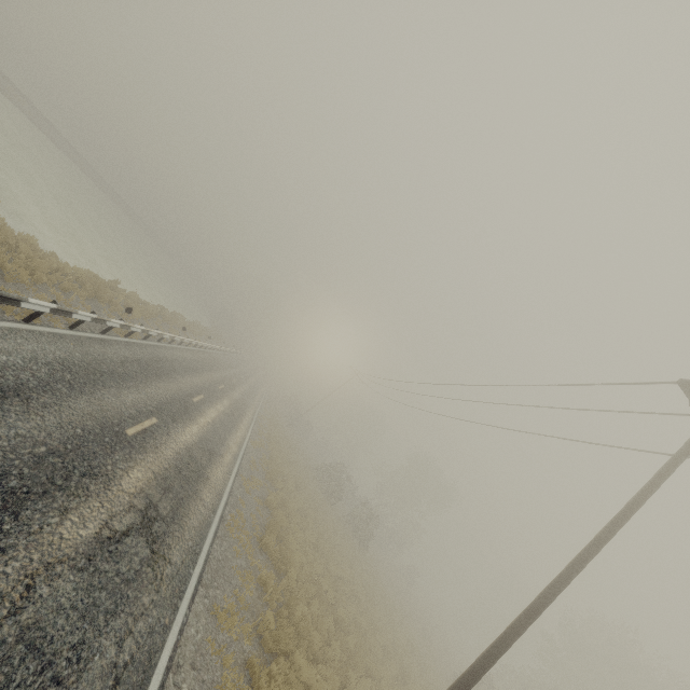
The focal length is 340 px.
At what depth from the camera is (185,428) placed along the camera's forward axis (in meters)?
13.2

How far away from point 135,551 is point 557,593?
28.9 feet

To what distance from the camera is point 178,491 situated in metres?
9.59

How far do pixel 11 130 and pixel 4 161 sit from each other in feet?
40.6

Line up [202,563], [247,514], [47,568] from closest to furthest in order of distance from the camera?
[47,568] → [202,563] → [247,514]

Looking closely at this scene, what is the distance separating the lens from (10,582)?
14.3ft

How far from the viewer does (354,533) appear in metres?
30.7

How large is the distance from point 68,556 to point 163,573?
2214 mm

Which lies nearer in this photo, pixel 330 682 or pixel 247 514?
pixel 330 682

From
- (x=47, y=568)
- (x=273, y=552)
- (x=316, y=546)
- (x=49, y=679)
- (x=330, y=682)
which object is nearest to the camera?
(x=49, y=679)

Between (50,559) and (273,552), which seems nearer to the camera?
(50,559)

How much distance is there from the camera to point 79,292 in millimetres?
13547

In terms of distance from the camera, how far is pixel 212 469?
12938 mm

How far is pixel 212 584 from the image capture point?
8.50 m

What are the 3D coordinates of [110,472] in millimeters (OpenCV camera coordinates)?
(-5095, 2776, 7496)

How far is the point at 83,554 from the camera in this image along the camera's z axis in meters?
5.55

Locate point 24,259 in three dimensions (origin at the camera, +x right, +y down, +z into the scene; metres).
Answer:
(-10.26, -2.74, 11.04)

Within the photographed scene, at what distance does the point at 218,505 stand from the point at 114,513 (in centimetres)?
503

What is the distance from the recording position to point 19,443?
233 inches

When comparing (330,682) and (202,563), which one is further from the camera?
(330,682)

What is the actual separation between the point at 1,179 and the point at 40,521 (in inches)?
773
